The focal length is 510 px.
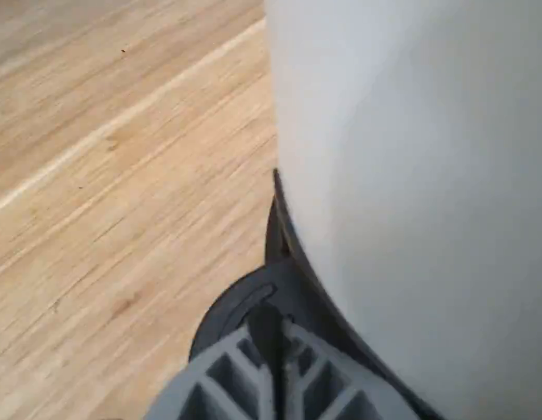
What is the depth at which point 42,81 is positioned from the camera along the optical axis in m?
0.229

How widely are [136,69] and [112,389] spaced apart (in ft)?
0.479

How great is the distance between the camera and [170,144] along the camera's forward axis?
19.6cm

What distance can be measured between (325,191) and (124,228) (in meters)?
0.110

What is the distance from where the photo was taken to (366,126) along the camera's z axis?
0.064m

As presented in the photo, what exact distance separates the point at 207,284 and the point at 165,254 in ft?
0.063

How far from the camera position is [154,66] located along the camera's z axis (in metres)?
0.228

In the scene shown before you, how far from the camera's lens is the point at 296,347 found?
9.5cm

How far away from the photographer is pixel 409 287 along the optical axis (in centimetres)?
7.2

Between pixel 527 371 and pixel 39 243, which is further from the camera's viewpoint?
pixel 39 243

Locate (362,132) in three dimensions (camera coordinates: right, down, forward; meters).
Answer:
(0.012, -0.010, 0.065)

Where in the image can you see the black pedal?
(235,312)

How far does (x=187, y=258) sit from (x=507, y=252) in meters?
0.119

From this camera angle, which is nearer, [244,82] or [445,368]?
[445,368]

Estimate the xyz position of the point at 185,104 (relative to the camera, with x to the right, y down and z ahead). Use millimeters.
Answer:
(-36, -44, 209)

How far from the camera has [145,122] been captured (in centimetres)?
20.5

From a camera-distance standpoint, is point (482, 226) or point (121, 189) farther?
point (121, 189)

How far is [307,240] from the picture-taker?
0.094 meters
